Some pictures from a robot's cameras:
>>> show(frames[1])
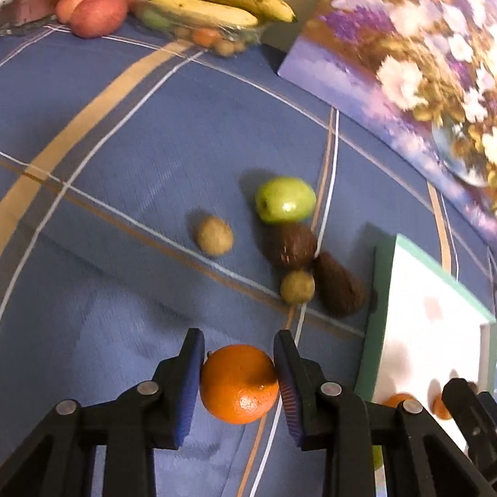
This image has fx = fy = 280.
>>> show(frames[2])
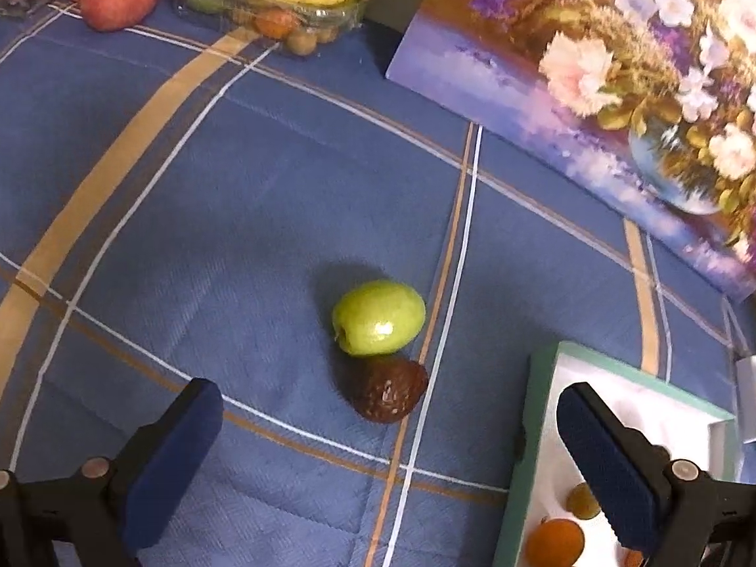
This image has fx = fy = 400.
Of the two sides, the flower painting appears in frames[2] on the right.
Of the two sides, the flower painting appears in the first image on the right.
